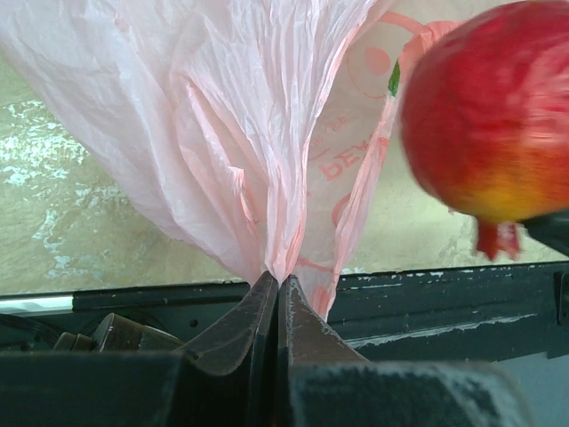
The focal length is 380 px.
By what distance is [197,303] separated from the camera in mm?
304

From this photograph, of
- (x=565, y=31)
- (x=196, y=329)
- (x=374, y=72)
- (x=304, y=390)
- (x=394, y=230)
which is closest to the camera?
(x=304, y=390)

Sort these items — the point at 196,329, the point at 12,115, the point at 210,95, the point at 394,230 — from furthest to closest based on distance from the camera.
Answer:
1. the point at 394,230
2. the point at 196,329
3. the point at 12,115
4. the point at 210,95

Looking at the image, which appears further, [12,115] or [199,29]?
[12,115]

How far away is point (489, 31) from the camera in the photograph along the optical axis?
0.374ft

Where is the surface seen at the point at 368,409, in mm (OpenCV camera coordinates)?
(7, 16, 30)

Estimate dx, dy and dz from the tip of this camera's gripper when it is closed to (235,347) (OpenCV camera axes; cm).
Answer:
(-0.9, 0.2, -7.0)

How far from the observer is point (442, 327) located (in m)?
0.402

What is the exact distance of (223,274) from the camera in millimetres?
315

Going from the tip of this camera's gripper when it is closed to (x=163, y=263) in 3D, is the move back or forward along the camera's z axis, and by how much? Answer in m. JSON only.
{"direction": "forward", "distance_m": 0.149}

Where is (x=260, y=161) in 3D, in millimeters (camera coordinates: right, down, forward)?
(-9, -20, 146)

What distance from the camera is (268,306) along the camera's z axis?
10.5 centimetres

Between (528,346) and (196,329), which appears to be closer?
(196,329)

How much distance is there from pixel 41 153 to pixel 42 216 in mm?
43

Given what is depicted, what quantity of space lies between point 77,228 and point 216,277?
0.352 ft

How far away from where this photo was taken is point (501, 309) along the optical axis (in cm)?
43.8

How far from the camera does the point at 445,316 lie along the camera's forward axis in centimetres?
40.5

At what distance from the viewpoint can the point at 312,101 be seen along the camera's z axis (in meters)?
0.149

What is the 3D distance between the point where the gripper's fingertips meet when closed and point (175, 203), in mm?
53

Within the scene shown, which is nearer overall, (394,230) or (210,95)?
(210,95)

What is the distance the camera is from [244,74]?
0.494ft

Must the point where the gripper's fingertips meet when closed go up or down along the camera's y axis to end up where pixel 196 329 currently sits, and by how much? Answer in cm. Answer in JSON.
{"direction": "down", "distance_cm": 6.5}

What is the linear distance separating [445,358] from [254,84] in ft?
1.241

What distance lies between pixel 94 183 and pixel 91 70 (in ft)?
0.453

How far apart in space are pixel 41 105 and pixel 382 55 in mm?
281

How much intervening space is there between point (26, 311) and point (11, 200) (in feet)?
0.248

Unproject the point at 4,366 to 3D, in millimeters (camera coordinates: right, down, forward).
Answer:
(-24, 13, 33)
